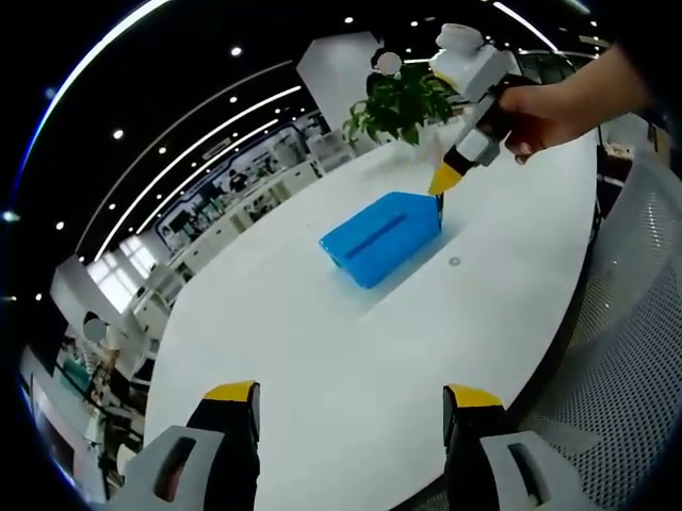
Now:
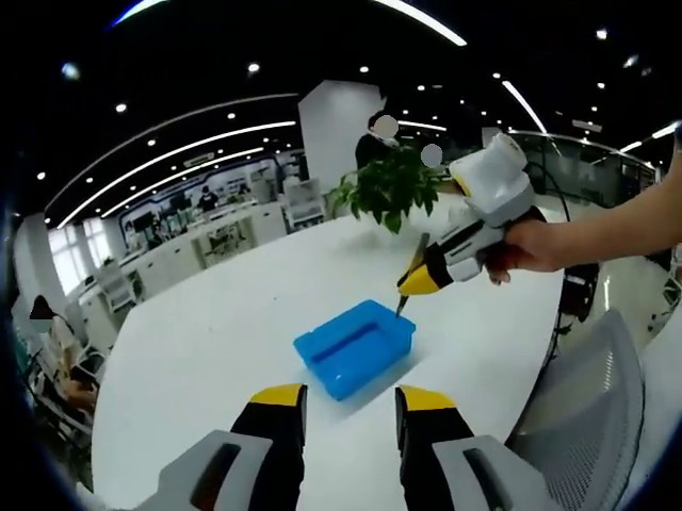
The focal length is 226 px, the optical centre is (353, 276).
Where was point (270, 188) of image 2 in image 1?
[295, 152]
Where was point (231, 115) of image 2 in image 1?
[233, 99]
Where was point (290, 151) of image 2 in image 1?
[306, 115]
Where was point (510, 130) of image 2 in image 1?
[521, 51]
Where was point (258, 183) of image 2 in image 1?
[281, 150]
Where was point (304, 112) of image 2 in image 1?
[305, 74]
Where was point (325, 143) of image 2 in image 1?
[336, 96]
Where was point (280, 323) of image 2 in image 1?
[315, 241]
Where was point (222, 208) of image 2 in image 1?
[254, 184]
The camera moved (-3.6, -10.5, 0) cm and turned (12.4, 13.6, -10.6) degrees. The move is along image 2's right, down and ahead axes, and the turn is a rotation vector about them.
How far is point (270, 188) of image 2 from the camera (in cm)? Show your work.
In image 1: (295, 152)
Lens distortion: too large to triangulate
Depth by eye ≈ 307.7 cm
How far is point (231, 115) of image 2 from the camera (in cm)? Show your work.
In image 1: (233, 99)
Lens distortion: too large to triangulate
Depth by eye ≈ 261.3 cm
